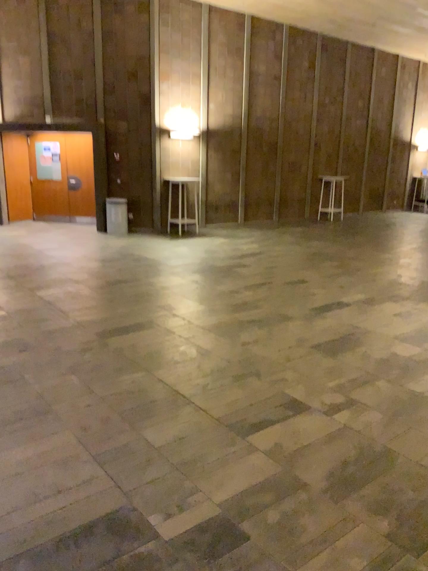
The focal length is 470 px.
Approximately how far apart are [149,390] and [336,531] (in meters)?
1.61

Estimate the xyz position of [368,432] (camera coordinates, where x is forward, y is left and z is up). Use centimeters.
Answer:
(281, -92, -91)

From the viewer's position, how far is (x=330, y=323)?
4.68 metres

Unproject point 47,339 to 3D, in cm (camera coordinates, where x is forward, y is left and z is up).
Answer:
(418, 147, -53)

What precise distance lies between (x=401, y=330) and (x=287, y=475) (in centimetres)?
261

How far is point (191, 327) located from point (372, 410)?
1.95 m

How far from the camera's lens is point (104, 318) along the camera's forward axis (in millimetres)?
4719

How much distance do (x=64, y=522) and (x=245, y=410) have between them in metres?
1.33

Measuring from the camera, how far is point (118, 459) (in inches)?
98.9

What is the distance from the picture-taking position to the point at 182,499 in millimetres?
2217

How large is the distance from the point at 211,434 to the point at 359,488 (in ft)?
2.81

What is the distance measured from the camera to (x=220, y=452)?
2.59 meters

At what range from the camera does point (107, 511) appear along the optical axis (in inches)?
84.4

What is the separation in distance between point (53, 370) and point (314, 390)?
1.93 meters

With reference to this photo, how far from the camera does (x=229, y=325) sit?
4.59 metres

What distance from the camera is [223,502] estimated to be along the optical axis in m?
2.20

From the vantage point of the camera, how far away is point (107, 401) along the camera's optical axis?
123 inches

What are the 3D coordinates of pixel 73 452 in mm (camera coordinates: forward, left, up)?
(2564, 755, -939)
